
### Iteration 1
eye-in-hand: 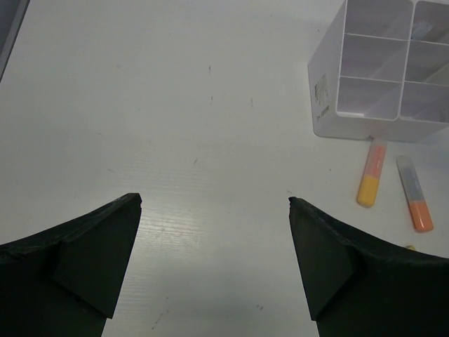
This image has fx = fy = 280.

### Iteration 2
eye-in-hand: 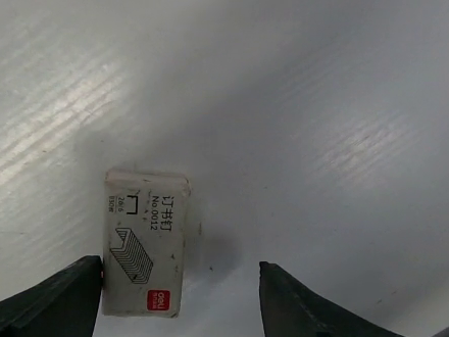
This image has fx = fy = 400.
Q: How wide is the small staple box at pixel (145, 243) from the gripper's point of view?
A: For the small staple box at pixel (145, 243), the width is 2.8 cm.
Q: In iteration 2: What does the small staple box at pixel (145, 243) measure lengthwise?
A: In the real world, the longest dimension of the small staple box at pixel (145, 243) is about 5.4 cm.
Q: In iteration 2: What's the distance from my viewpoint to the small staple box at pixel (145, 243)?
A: The estimated depth of the small staple box at pixel (145, 243) from the camera is 14.5 cm.
